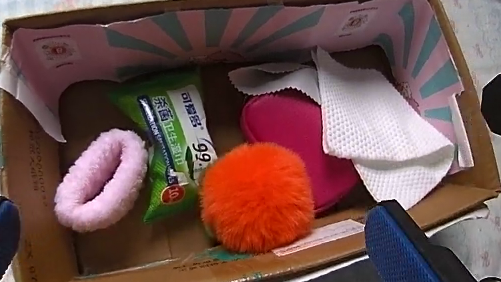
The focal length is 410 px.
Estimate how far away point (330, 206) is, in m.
0.288
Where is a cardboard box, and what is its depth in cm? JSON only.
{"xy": [69, 274], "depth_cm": 25.1}
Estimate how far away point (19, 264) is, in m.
0.193
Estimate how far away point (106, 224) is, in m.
0.257
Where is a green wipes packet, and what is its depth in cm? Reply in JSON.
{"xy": [166, 107], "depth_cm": 28.8}
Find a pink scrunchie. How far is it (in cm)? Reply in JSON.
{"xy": [99, 186], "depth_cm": 26.2}
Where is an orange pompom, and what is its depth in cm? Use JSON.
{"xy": [259, 189], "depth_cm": 24.2}
